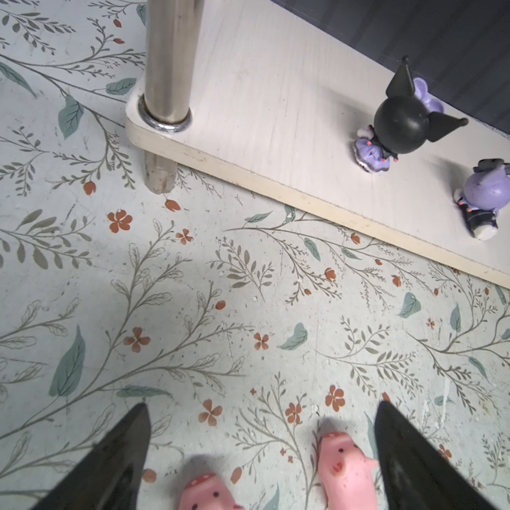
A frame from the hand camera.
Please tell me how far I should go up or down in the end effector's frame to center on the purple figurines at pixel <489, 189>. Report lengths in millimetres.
Shift 29mm up.
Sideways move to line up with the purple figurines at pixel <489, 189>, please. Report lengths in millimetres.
Probably 182mm right.
